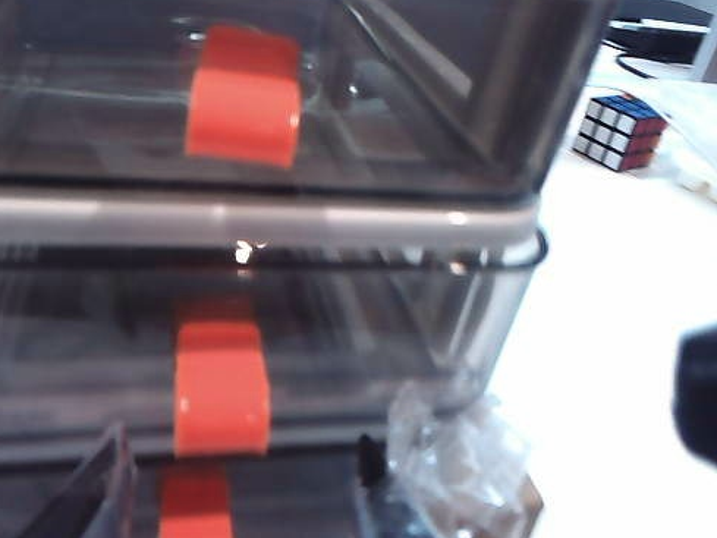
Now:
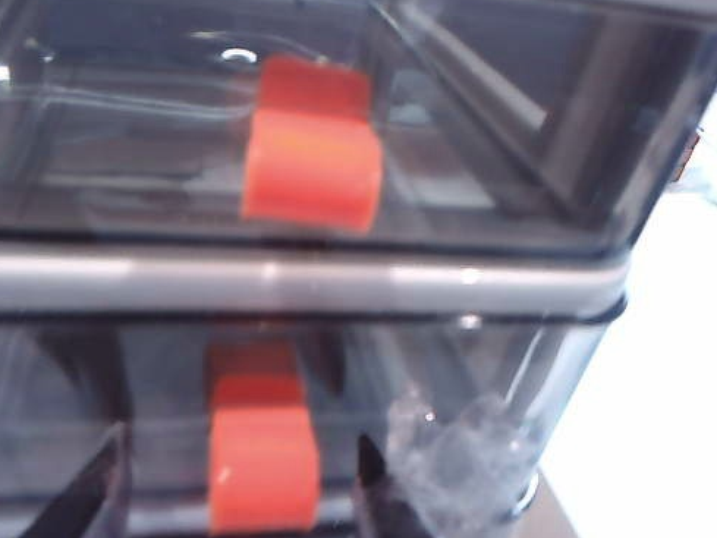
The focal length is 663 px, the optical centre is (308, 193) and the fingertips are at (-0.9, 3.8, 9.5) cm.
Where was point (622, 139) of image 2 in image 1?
[529, 101]
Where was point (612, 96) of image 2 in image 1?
[519, 62]
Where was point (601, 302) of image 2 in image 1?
[520, 243]
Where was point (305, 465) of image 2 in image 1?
[257, 393]
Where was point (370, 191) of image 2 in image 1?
[289, 128]
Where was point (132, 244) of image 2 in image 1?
[100, 188]
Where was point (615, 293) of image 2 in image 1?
[530, 234]
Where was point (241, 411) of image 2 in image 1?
[202, 348]
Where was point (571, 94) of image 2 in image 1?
[490, 64]
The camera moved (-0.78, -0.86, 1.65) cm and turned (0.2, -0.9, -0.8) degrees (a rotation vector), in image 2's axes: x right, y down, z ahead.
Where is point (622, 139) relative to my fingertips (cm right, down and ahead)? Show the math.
Same point in image 1: (529, 101)
Lens distortion: small
Corrected for the turn = (529, 101) rotated by (-0.2, 0.9, 0.8) degrees = (542, 106)
Parallax in x = 542 - 622 = -80 px
Pixels from centre = 542 - 308 = 234 px
Depth = (focal length * move right - pixels from centre * move ahead) / parallax = (663 * (-0.78) - 234 * 1.65) / (-80) = (-517.14 - 386.1) / (-80) = -903.24 / (-80) = 11.3 cm
Right of the camera = (x - centre x) * depth / focal length = (622 - 308) * 11.3 / 663 = 5.4 cm
Down from the camera = (y - centre y) * depth / focal length = (139 - 193) * 11.3 / 663 = -0.9 cm
Offset = (right, down, depth) - fingertips = (5.4, -0.9, 11.3) - (-0.9, 3.8, 9.5) = (6.3, -4.7, 1.8) cm
Would the fingertips close on that exact spot? no
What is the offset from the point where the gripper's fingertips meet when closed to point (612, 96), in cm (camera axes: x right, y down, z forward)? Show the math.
Same point in image 1: (519, 62)
Lens distortion: small
Corrected for the turn = (519, 62) rotated by (-0.2, 0.9, 0.8) degrees = (532, 67)
Parallax in x = 532 - 612 = -80 px
Pixels from centre = 532 - 308 = 224 px
Depth = (focal length * move right - pixels from centre * move ahead) / parallax = (663 * (-0.78) - 224 * 1.65) / (-80) = (-517.14 - 369.6) / (-80) = -886.74 / (-80) = 11.1 cm
Right of the camera = (x - centre x) * depth / focal length = (612 - 308) * 11.1 / 663 = 5.1 cm
Down from the camera = (y - centre y) * depth / focal length = (96 - 193) * 11.1 / 663 = -1.6 cm
Offset = (right, down, depth) - fingertips = (5.1, -1.6, 11.1) - (-0.9, 3.8, 9.5) = (6.0, -5.4, 1.6) cm
Would the fingertips close on that exact spot? no
